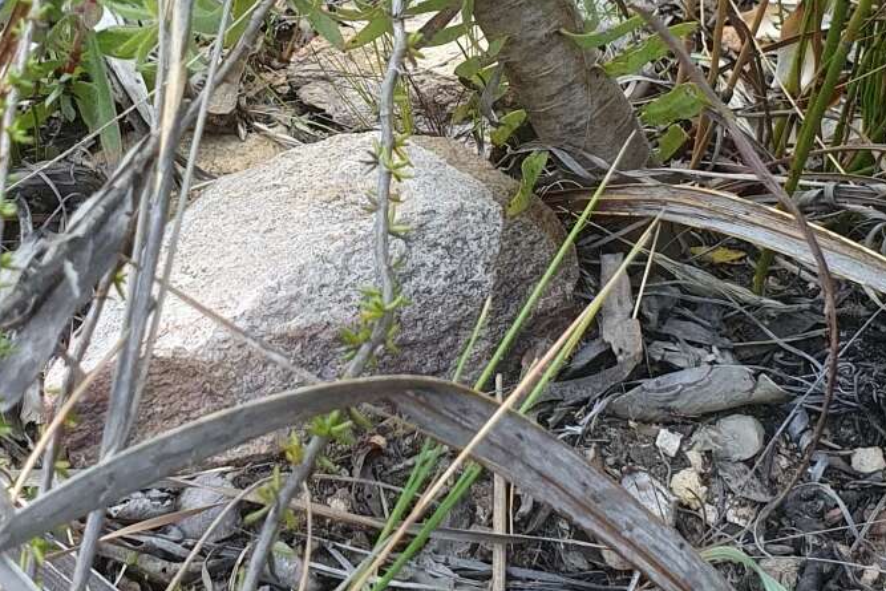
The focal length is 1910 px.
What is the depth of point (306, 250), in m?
0.900
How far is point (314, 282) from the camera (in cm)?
88.5
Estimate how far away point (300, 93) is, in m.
1.136
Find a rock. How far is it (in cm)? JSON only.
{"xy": [323, 279], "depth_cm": 88.5}
